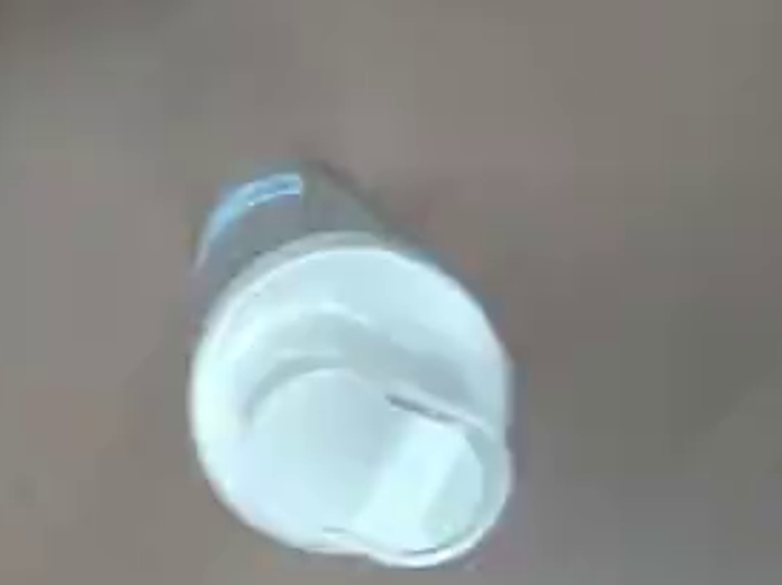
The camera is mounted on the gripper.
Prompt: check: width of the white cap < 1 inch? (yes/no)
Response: no

